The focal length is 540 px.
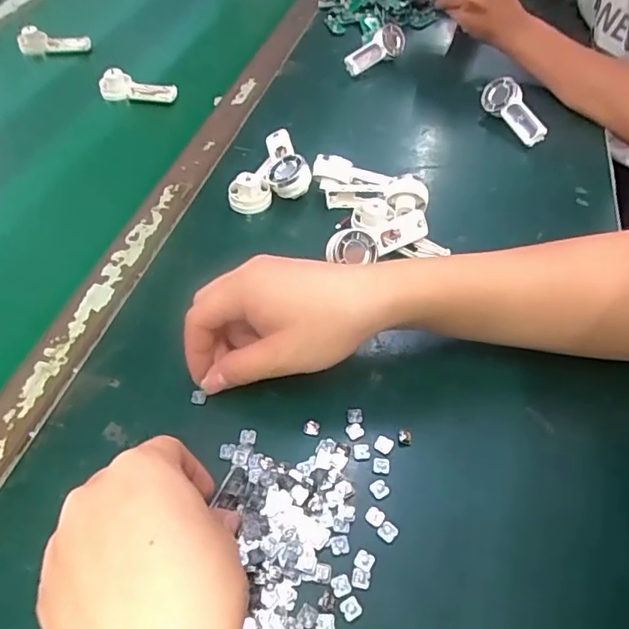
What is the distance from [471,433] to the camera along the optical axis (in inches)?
14.50

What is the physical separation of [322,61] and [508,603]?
62.9cm

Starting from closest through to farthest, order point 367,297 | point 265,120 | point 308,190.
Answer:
1. point 367,297
2. point 308,190
3. point 265,120

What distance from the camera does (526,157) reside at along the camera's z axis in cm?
56.9

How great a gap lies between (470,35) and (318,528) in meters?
0.610

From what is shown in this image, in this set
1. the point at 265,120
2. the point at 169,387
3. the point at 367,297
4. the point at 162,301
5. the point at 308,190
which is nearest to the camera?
the point at 367,297

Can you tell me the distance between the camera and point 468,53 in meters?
0.683

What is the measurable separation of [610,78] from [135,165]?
1.791 ft

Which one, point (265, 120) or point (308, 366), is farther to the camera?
point (265, 120)

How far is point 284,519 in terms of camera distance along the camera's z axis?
1.062 feet

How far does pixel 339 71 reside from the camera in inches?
26.64

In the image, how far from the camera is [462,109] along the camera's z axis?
636mm

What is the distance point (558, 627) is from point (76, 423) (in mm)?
318

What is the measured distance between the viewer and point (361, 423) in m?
0.371

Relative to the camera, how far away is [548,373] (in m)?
0.395

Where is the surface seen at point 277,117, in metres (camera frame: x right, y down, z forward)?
(-0.041, -0.218, 0.598)

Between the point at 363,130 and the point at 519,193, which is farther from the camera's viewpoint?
the point at 363,130

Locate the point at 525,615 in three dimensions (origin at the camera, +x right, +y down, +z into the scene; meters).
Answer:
(0.116, 0.166, 0.299)

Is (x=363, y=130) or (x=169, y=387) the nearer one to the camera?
(x=169, y=387)

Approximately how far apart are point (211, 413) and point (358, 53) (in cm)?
49.4

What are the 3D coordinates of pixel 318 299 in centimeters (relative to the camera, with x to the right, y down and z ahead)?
(0.2, -0.9, 33.3)

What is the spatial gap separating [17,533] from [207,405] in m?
0.134

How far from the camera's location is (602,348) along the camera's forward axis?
378 mm
